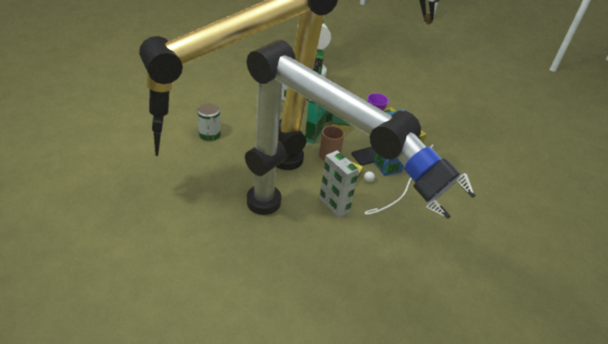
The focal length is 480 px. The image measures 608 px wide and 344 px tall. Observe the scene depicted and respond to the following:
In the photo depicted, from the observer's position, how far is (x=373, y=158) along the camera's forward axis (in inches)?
63.25

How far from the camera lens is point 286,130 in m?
1.459

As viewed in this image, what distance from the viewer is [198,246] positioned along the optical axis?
127.8cm

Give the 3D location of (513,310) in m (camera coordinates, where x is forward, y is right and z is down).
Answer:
(1.213, 0.533, 0.354)

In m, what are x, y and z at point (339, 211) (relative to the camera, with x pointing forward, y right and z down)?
(1.386, 0.104, 0.116)

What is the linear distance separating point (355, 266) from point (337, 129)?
49.9cm

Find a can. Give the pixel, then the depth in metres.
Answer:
[209,122], 1.555 metres

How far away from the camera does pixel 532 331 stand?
3.848ft

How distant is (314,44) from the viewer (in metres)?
1.286

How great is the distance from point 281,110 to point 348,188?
1.865 ft

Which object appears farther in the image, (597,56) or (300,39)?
(597,56)

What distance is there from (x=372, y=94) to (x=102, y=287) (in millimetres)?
1098

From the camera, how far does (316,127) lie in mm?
1613

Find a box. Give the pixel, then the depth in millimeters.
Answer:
(338, 183), 1337 millimeters

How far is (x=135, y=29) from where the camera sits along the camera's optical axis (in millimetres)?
2160

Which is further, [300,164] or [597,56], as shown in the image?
[597,56]

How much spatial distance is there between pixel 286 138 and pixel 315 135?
0.661ft

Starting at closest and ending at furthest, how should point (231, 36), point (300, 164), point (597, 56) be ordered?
1. point (231, 36)
2. point (300, 164)
3. point (597, 56)

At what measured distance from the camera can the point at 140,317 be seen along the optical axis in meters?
1.110

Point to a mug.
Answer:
(330, 143)
